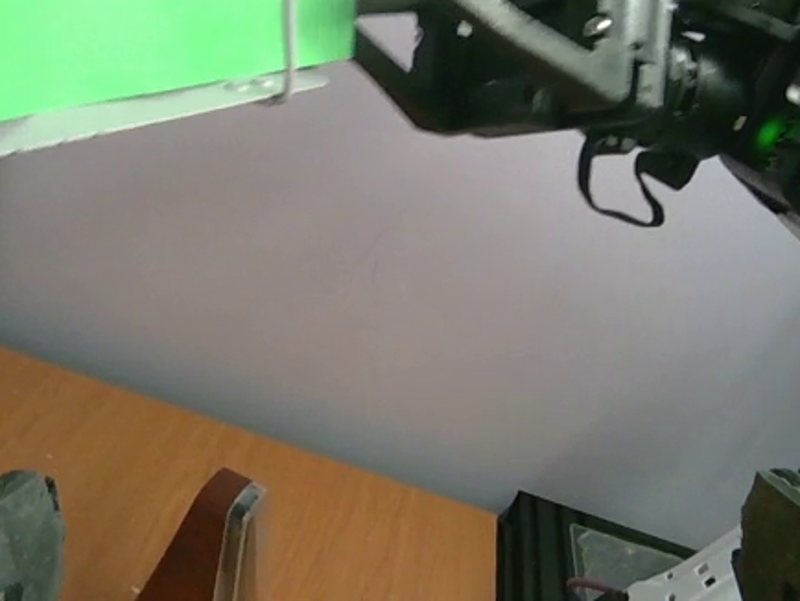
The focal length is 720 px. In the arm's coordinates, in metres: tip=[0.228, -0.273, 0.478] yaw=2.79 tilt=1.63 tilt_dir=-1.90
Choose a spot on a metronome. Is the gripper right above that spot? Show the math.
Metronome: pixel (198, 598)
Where the gripper would land: below the picture
Gap right in the picture ≈ -0.047 m
Gap up in the picture ≈ 0.271 m
Picture right, in the arm's axes = (cos(yaw), sin(yaw)) = (cos(2.79), sin(2.79)) = (-0.939, 0.344)
Picture up, in the arm's axes = (-sin(yaw), cos(yaw)) = (-0.344, -0.939)
Move = gap right * picture right + gap up * picture up = -0.047 * (-0.939, 0.344) + 0.271 * (-0.344, -0.939) = (-0.049, -0.271) m
Goal = tip + move = (0.228, -0.273) + (-0.049, -0.271) = (0.179, -0.544) m
Length of the move = sqrt((-0.049)^2 + (-0.271)^2) = 0.275 m
Lined up (within 0.02 m)? 0.275 >= 0.02, so no
